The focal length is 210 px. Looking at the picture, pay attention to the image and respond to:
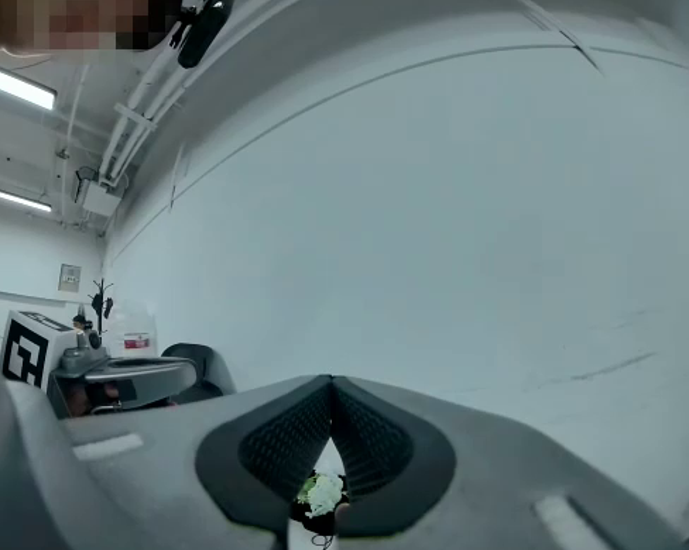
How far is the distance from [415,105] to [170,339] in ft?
5.45

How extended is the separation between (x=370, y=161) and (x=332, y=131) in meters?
0.24

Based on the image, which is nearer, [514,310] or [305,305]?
[514,310]

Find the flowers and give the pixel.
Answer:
[322, 491]

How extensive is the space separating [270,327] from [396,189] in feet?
1.95

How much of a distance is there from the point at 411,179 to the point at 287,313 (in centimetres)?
55.8

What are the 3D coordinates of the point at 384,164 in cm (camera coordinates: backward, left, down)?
(-60.8, -12.6, -34.1)

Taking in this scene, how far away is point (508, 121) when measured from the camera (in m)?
0.46

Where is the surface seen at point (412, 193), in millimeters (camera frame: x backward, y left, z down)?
(-559, -192, -225)

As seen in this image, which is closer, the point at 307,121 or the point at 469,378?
the point at 469,378

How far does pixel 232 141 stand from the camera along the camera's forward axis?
3.391ft

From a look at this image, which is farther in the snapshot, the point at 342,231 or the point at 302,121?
the point at 302,121

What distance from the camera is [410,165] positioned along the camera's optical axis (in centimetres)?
57.3

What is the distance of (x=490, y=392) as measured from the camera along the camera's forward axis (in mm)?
399

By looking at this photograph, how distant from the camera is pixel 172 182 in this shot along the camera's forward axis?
1334mm

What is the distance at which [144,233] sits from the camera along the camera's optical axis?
5.054 feet

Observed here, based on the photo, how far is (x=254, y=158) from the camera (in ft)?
2.95

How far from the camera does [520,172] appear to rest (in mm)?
440
